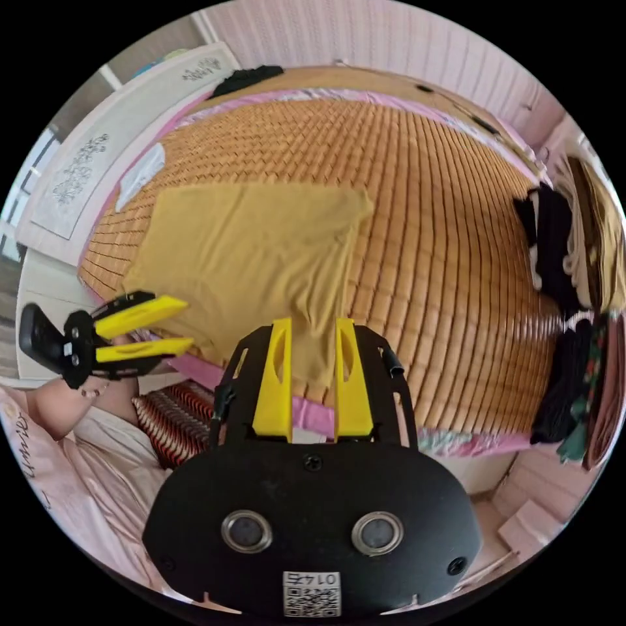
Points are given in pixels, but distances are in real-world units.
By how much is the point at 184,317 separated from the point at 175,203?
28.4 centimetres

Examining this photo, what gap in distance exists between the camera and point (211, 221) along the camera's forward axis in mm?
266

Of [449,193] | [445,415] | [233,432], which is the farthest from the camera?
[449,193]

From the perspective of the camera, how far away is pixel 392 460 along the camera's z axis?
1.66 inches

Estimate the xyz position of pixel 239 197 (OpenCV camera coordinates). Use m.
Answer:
(-0.135, -0.215, 0.269)

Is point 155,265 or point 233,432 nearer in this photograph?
point 233,432

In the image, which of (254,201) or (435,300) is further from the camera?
(254,201)

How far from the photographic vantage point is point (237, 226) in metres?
0.251

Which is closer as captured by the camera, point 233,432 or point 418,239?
point 233,432

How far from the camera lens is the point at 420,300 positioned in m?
0.218

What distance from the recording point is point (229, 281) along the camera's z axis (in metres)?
0.240

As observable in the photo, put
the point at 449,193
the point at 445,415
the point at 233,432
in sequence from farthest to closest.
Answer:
the point at 449,193 → the point at 445,415 → the point at 233,432

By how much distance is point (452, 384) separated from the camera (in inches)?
7.92

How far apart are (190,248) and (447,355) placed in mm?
437

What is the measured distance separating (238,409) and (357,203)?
0.882ft

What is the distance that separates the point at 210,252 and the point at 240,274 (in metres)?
0.077

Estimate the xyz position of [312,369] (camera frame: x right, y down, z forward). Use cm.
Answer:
(-0.3, 6.2, 21.6)

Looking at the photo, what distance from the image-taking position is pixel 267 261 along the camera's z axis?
0.237 metres

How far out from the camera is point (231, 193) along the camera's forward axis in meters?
0.275

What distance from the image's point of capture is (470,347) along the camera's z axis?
20.4 centimetres

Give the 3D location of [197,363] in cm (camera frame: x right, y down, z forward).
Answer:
(-18.0, 6.9, 24.3)

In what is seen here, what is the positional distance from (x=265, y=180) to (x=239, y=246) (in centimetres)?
15.4

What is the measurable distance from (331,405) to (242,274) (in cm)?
21.0
